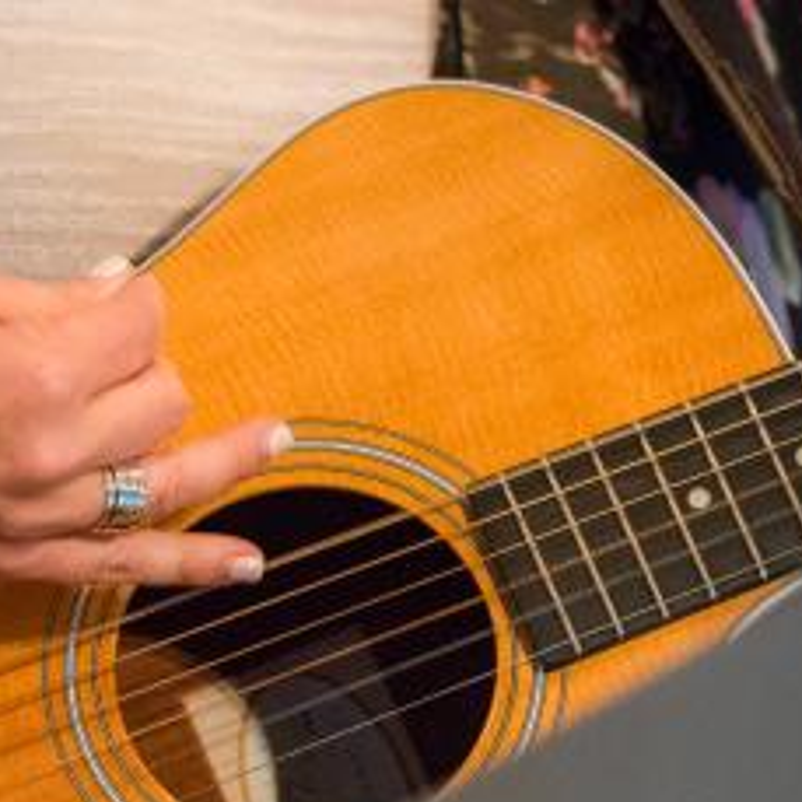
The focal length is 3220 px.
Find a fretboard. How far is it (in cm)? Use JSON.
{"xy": [681, 502], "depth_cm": 87.0}
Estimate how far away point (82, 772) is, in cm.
87.5
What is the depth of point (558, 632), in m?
0.869
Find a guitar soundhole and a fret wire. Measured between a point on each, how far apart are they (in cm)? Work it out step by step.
Guitar soundhole: at (313, 670), depth: about 92.0 cm
Fret wire: at (583, 548), depth: about 87.1 cm
Difference across the image: about 7.8 cm
Depth difference = 92.0 - 87.1 = 4.9 cm
Distance = sqrt(difference across the image^2 + depth difference^2) = sqrt(7.8^2 + 4.9^2) = 9.2 cm
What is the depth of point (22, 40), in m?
0.969
